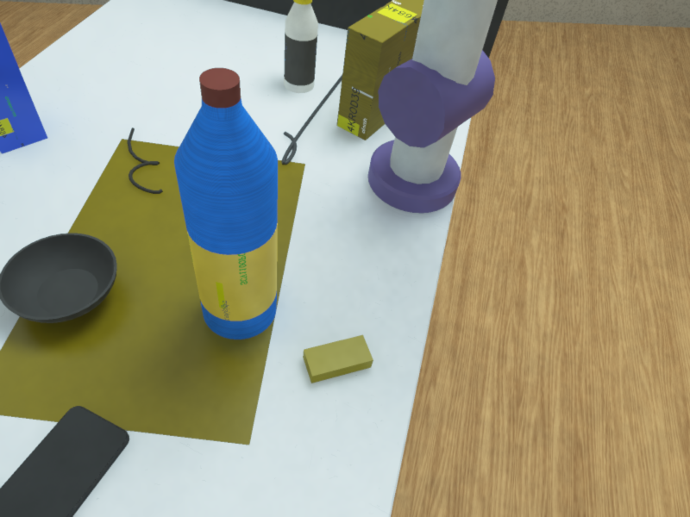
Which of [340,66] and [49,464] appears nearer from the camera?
[49,464]

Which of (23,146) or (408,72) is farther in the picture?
(23,146)

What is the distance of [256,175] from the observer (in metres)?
0.431

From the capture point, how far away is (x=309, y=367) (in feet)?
1.878

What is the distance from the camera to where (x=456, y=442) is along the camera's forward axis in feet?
4.671

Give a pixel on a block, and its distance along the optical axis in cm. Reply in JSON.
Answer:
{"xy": [337, 358], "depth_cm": 58.1}

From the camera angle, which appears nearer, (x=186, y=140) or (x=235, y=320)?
(x=186, y=140)

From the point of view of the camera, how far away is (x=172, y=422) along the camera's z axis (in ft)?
1.754

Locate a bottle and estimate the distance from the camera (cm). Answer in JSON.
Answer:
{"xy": [230, 209], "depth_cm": 43.9}

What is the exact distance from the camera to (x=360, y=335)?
0.603 m

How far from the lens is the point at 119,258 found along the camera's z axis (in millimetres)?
659

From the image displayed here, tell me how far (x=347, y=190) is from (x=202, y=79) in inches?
16.13

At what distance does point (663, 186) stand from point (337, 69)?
186.4 centimetres

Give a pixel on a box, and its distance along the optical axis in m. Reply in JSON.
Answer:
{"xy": [373, 60], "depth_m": 0.756}

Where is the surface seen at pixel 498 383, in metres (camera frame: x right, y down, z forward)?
(0.457, 0.375, 1.551)

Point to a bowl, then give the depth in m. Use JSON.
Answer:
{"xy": [58, 277], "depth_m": 0.626}

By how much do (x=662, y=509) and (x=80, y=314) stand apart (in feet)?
4.942

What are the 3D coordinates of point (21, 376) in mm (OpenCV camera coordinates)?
(-341, 124, 549)

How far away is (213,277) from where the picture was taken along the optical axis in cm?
51.6

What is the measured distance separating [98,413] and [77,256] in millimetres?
207

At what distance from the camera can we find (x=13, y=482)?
1.564ft
